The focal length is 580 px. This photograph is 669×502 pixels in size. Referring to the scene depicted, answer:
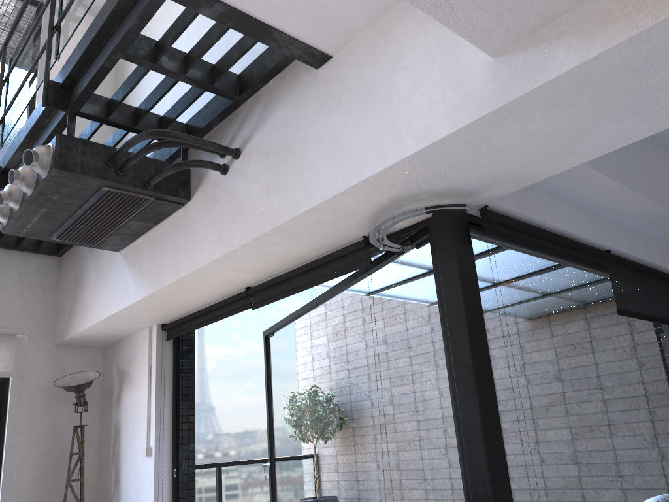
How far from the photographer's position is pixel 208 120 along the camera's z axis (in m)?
3.10

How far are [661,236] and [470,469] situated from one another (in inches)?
94.9

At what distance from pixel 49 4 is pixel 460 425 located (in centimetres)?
312

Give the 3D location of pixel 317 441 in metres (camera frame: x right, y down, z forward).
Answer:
(-0.10, 1.14, 3.64)

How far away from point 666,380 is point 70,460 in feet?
13.7

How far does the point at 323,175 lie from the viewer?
7.76ft

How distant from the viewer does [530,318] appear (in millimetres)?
2769

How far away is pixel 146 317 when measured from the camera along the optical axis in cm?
400

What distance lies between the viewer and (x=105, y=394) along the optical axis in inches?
187

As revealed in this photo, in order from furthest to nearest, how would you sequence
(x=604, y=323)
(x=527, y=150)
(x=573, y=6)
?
(x=604, y=323) > (x=527, y=150) > (x=573, y=6)

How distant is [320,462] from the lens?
11.8ft

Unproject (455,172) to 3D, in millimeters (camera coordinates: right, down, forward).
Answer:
(457, -328, 2185)

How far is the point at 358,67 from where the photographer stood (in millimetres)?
2303

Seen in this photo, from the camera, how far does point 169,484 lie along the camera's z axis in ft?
13.0

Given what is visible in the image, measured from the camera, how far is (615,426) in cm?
305

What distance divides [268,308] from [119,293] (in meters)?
40.1

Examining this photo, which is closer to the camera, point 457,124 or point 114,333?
point 457,124

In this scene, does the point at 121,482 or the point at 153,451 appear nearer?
the point at 153,451

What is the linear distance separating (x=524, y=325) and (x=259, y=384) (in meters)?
40.6

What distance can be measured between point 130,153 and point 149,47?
65 cm

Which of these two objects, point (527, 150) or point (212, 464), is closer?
point (527, 150)

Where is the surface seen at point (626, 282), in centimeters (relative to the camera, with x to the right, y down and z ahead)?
(173, 14, 344)

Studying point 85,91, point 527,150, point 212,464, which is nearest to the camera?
point 527,150
